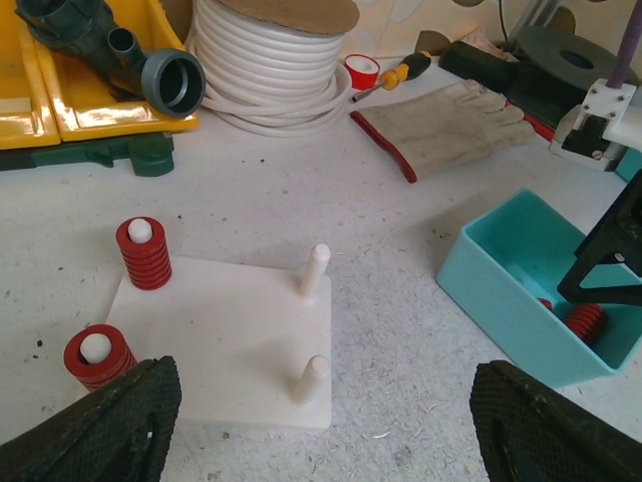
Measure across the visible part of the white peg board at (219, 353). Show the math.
Physical span ~ 12.0 cm
Opposite edges: (219, 262), (219, 423)
Span in pixels = 423 - 262 = 161 px
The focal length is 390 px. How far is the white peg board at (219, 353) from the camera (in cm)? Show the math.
Distance = focal length * physical span / span in pixels = 390 * 12.0 / 161 = 29.1 cm
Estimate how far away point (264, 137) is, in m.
0.439
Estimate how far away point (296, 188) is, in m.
0.401
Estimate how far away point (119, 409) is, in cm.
7.1
